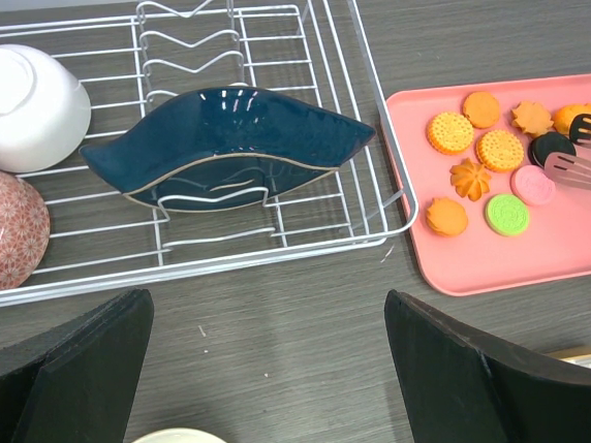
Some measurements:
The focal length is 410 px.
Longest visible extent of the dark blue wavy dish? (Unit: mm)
184
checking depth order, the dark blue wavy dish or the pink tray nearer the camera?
dark blue wavy dish
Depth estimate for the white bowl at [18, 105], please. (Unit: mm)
309
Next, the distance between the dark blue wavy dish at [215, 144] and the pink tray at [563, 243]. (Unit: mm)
366
